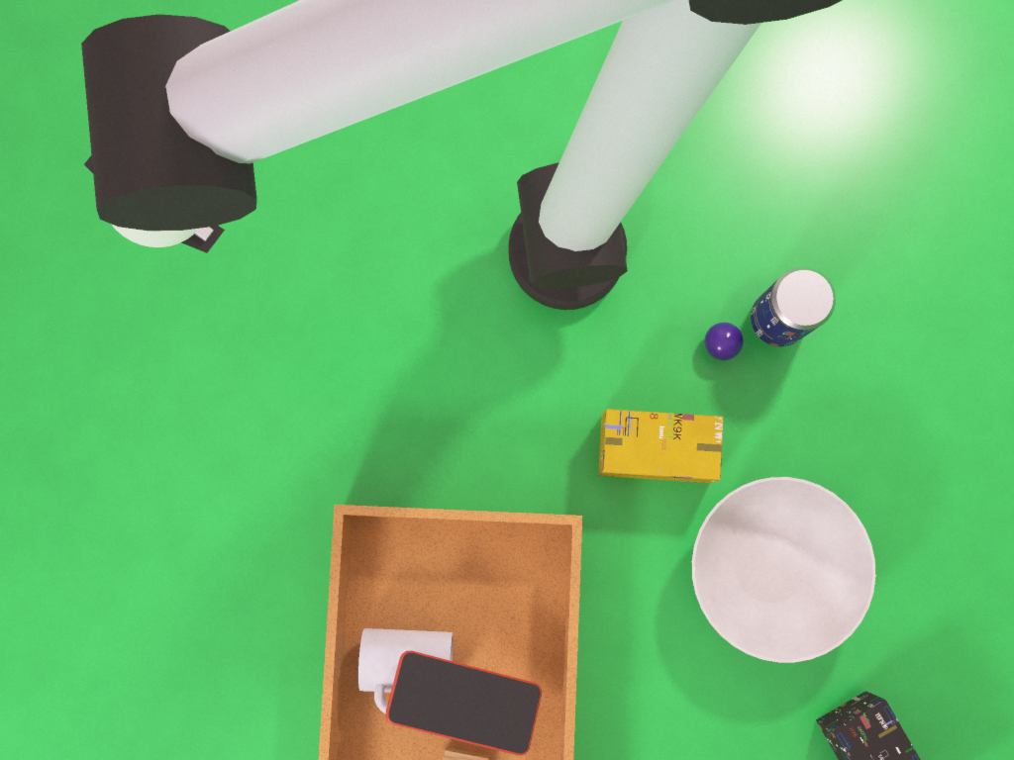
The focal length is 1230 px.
Operator: What's the depth to the bowl at [783, 569], in feet? Answer in JSON.
Robot: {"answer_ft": 4}
Operator: What is the depth value of the phone at [463, 703], in feet? Answer in JSON.
Robot: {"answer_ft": 4}
Operator: Depth reading at the can at [793, 307], in feet? Answer in JSON.
Robot: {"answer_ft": 4}
Operator: Between the spot at pixel [211, 323] and the spot at pixel [566, 238], which is further from where the shot was taken? Answer in JSON.
Robot: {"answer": "spot at pixel [211, 323]"}
